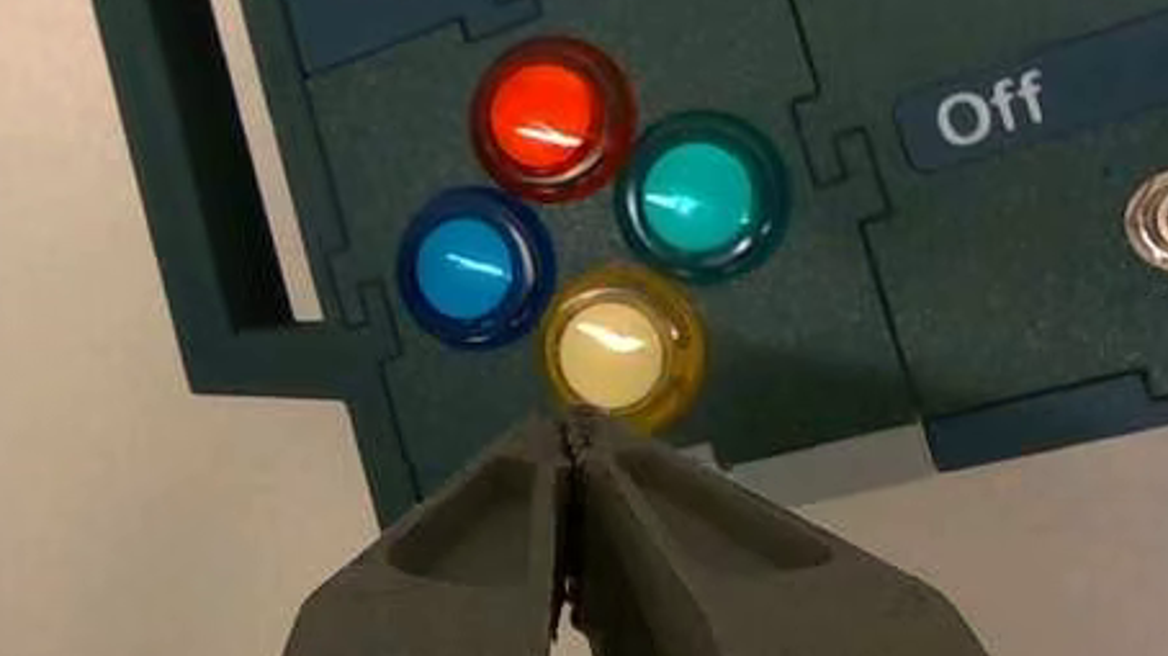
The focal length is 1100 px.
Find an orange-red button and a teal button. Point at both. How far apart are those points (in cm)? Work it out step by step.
Orange-red button: at (551, 114), depth: about 20.8 cm
Teal button: at (701, 191), depth: about 19.9 cm
Gap in the image plane: about 3.1 cm
Depth gap = 20.8 - 19.9 = 0.9 cm
Total distance = sqrt(gap in the image plane^2 + depth gap^2) = sqrt(3.1^2 + 0.9^2) = 3.2 cm
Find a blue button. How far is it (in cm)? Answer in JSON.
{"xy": [472, 266], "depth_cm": 21.2}
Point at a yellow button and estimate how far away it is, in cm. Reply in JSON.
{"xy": [621, 348], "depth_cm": 20.5}
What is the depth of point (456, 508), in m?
0.102
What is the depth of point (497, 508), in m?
0.103
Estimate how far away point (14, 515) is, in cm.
36.2
